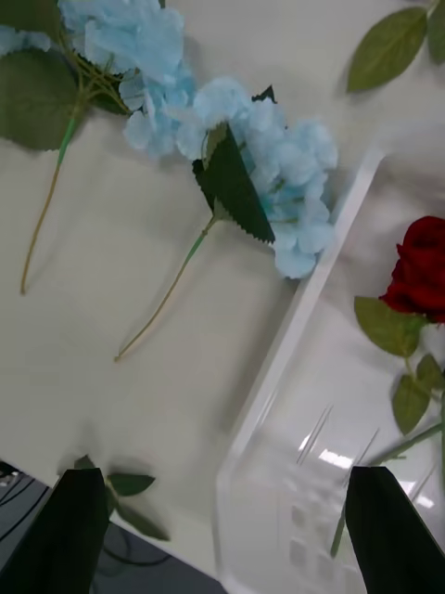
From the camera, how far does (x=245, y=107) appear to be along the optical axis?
253 millimetres

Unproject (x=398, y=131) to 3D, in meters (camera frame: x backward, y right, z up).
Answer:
(-0.295, 0.147, 0.137)

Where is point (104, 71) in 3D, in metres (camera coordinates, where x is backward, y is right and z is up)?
(-0.276, -0.087, 0.174)

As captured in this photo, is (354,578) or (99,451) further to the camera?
(99,451)

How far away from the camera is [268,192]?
26.9 cm

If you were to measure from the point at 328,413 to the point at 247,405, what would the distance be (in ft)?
0.254

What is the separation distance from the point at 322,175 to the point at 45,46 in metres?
0.281

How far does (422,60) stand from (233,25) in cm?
15.6

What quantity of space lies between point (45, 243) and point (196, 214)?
16.5cm

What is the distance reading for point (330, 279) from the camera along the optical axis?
1.051ft

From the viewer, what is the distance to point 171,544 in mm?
415

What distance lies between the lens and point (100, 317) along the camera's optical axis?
0.382m

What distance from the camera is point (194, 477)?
0.394 meters

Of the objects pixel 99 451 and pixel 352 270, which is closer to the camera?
pixel 352 270

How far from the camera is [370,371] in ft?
1.075

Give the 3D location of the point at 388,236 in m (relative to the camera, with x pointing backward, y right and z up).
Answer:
(-0.305, 0.144, 0.052)

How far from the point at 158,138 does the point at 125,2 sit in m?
0.095

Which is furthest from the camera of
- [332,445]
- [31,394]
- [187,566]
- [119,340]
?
[187,566]

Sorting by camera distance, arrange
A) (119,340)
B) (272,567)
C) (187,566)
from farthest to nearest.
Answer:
(187,566) > (119,340) > (272,567)

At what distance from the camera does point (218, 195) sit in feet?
0.696

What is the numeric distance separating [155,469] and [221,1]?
1.501ft

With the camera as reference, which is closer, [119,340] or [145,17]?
[145,17]

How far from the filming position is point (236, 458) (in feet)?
1.106
